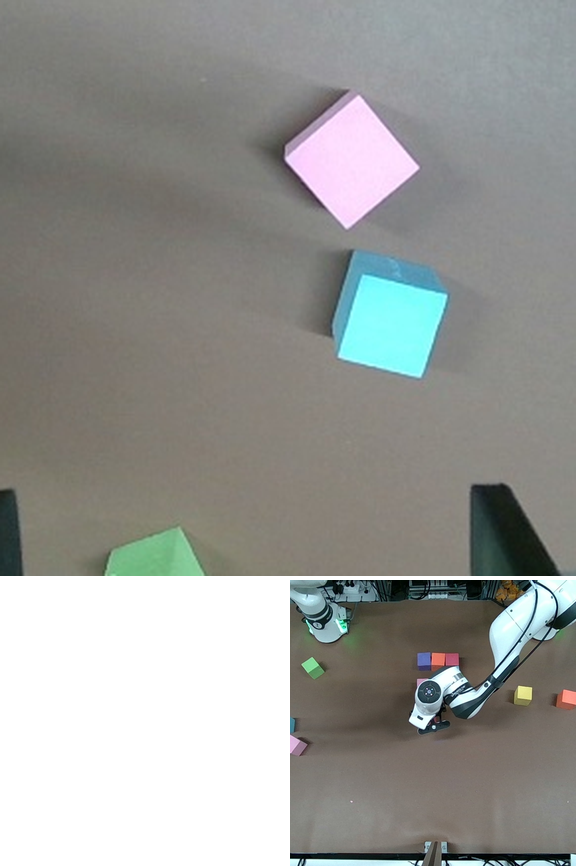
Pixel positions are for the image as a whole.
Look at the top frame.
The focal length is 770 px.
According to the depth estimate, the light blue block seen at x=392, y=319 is 49.8 centimeters from the camera.
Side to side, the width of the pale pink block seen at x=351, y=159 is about 6.0 centimeters.
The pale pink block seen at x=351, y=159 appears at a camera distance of 46.8 centimeters.
